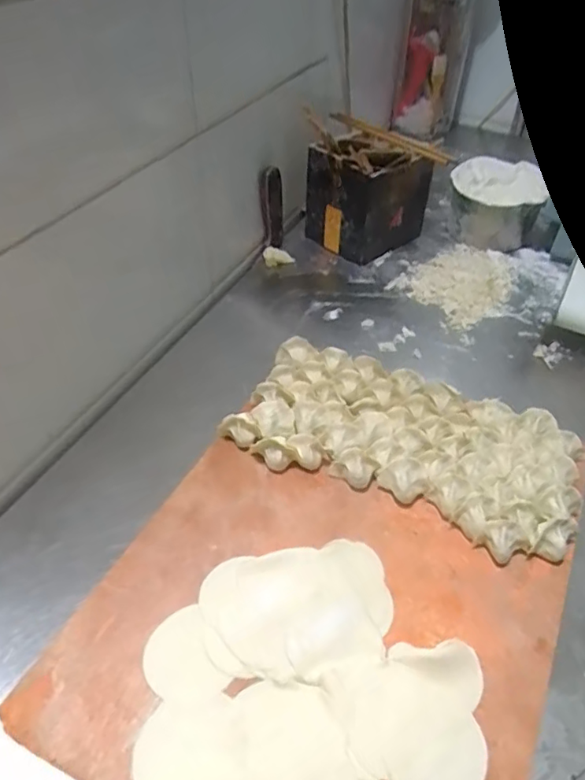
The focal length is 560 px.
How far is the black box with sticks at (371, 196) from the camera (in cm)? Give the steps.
Edges: (358, 119), (358, 265)
True size ≈ 21.9 cm
Size in pixels = 265 - 119 = 146 px
Depth = focal length × true size / size in pixels = 560 × 21.9 / 146 = 84.0 cm
